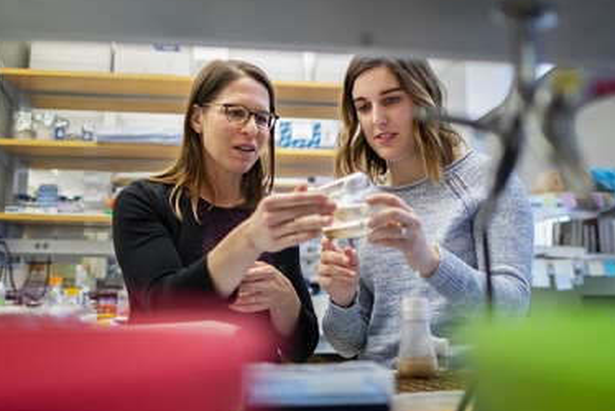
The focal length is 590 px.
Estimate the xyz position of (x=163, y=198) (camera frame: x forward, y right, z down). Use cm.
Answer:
(141, -34, -2)

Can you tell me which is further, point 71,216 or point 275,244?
point 71,216

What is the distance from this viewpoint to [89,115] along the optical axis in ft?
19.9

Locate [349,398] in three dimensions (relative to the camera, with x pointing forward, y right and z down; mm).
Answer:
(485, 35, 158)

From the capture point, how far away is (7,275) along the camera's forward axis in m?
3.82

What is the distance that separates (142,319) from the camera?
4.24ft

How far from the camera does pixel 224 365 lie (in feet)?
1.39

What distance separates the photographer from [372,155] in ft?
5.16

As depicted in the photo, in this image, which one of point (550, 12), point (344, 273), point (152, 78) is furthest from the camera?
point (152, 78)

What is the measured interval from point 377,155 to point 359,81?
221 mm

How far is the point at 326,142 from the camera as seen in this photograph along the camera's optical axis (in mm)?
3635

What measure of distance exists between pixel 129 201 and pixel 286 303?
43cm

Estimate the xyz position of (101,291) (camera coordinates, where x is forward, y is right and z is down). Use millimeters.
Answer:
(3836, -1322, 551)

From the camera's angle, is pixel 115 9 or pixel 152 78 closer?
pixel 115 9

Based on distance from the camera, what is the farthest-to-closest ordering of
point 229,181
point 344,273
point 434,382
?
point 229,181, point 344,273, point 434,382

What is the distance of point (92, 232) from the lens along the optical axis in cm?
387

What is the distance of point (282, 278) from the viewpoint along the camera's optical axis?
1.28m

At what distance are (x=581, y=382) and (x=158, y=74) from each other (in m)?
3.51

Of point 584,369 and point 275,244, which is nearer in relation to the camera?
point 584,369

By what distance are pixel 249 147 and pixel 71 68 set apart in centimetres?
256

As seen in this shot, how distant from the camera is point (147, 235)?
1322 millimetres

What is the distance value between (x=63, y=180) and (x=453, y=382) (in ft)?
23.5

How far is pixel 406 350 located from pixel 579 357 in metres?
0.65
